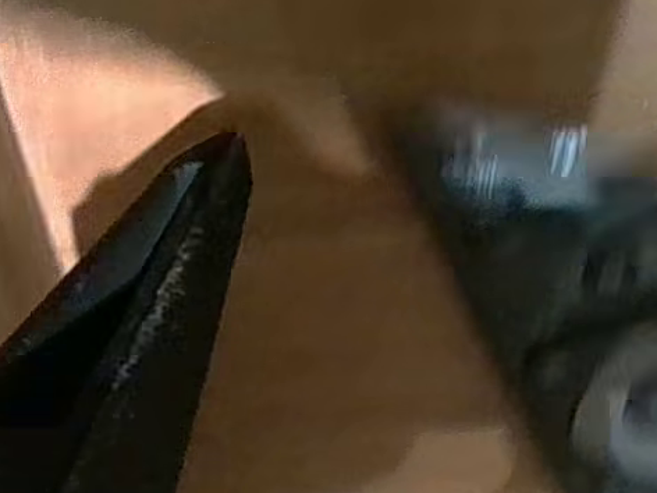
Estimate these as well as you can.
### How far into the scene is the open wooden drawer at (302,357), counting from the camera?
about 17.5 cm

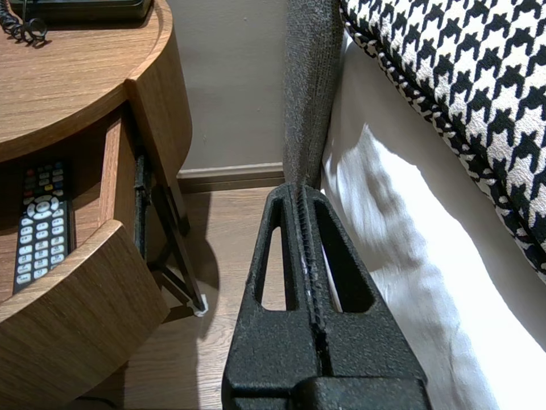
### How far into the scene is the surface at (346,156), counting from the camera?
about 43.8 cm

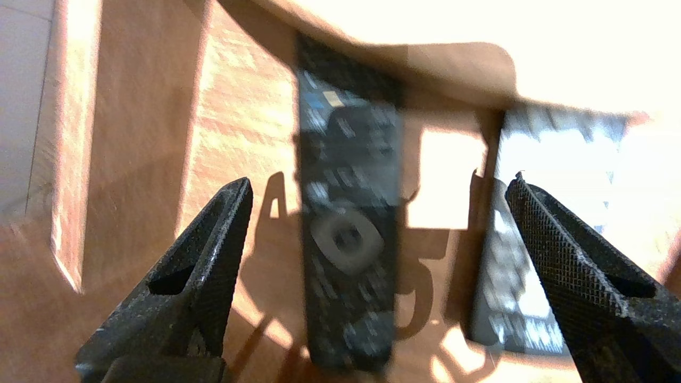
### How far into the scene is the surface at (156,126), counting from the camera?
about 15.8 cm

